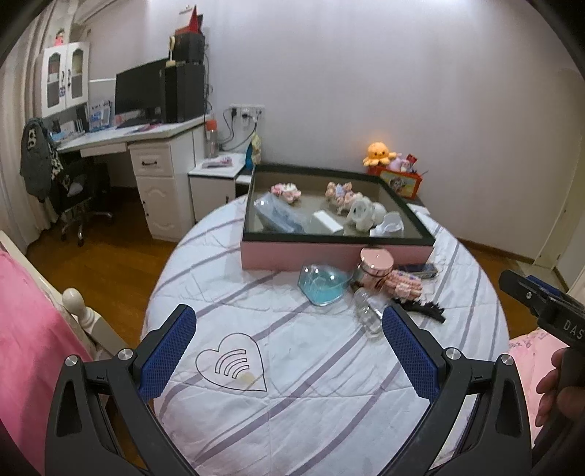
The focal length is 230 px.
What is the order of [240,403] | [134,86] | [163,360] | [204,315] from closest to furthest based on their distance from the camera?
[163,360] < [240,403] < [204,315] < [134,86]

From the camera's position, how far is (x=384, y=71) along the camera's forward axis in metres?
1.001

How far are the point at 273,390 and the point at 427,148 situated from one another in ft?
5.434

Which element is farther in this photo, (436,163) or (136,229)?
(136,229)

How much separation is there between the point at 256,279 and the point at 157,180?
1117 mm

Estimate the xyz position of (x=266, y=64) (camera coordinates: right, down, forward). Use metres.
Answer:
(-0.129, -1.087, 1.083)

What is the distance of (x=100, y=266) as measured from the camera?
108.6 centimetres

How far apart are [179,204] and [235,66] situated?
956 mm

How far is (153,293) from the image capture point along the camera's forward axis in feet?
0.801

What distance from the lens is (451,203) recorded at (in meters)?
1.439

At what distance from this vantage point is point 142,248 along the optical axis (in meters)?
1.269

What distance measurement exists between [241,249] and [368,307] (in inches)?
6.60

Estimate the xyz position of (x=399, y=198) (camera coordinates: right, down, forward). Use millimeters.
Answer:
(212, -81, 386)

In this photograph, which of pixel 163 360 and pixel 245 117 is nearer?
pixel 163 360

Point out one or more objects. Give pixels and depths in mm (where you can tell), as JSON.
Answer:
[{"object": "black hair clip", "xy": [426, 309], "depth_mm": 244}, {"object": "clear bottle", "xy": [366, 311]}, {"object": "blue heart-shaped case", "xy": [321, 285], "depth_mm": 269}, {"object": "pink-lidded jar", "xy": [374, 267], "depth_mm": 244}]

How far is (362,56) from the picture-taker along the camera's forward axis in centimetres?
96.8

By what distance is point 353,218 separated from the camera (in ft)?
1.195

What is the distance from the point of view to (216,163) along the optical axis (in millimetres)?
1239
